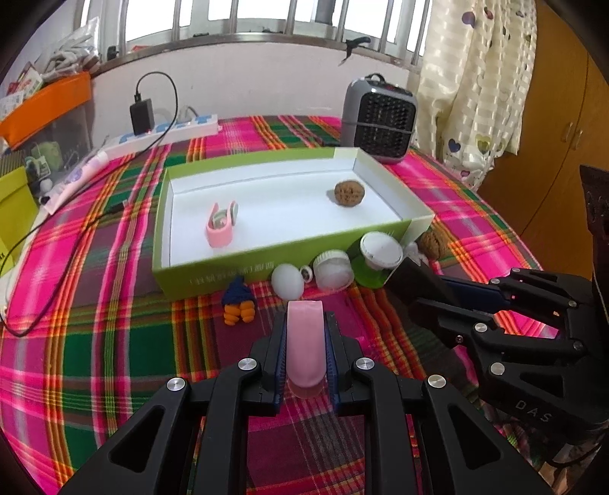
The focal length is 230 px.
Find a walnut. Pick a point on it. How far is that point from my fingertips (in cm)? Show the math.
Where the fingertips would meet: at (303, 319), depth ≈ 13.1 cm
Walnut: at (349, 193), depth ≈ 22.9 cm
Ahead = object depth - fingertip depth = 22.9 - 13.1 = 9.8 cm
Right of the fingertips ≈ 4.6 cm
Down from the fingertips ≈ -10.1 cm
Straight-line distance = √(ahead² + right² + down²) = √(9.8² + 4.6² + (-10.1)²) = 14.8 cm
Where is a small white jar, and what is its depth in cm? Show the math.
Pixel: (334, 269)
Edge pixels: (326, 251), (338, 290)
Size in pixels = √((338 - 326)² + (290 - 251)²) = 41 px
Actual size ≈ 3.0 cm
Depth = focal length × actual size / size in pixels = 230 × 3.0 / 41 = 16.8 cm
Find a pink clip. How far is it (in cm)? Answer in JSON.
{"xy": [221, 225], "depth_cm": 18.4}
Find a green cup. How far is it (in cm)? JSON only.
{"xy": [367, 272], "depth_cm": 18.0}
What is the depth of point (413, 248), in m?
0.178
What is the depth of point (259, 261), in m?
0.151
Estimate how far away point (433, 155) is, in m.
0.677
